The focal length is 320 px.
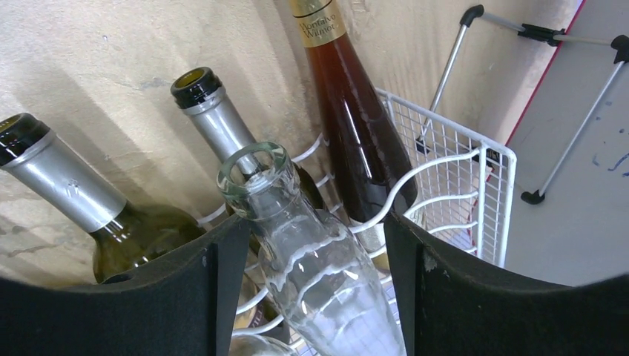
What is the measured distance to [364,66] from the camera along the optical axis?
287 mm

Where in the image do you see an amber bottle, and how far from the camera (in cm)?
(356, 126), 24.2 cm

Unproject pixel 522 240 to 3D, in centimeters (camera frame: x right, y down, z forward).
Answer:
(20.3, 5.7, 32.0)

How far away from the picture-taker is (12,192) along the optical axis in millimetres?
206

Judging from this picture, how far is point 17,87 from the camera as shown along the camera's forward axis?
18.2cm

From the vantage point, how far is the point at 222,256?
0.106m

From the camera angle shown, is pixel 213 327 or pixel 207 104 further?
pixel 207 104

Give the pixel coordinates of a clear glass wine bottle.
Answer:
[311, 274]

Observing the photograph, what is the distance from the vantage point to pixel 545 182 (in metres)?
0.308

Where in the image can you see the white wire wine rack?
(478, 185)

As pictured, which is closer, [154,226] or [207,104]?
[207,104]

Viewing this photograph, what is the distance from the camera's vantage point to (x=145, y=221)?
20.7 centimetres

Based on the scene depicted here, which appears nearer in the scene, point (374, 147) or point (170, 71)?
point (170, 71)

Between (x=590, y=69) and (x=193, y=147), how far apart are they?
36.2 centimetres

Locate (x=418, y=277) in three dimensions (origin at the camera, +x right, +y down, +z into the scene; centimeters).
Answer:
(3.0, 2.9, 9.8)

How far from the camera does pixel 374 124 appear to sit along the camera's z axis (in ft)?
0.797

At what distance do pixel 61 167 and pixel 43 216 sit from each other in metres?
0.085

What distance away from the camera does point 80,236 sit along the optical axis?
242 millimetres

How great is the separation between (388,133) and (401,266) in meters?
0.152

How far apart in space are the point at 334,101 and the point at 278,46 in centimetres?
6.1
